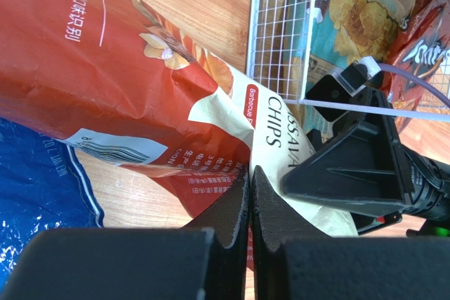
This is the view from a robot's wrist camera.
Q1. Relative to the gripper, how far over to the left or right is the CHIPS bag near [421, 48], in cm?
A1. Right 18.4cm.

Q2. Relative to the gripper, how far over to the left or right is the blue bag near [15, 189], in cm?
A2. Left 14.7cm.

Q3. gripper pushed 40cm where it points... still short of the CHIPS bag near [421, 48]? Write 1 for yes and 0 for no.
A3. 0

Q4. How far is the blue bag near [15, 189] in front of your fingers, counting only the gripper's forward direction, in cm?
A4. 1.4cm.

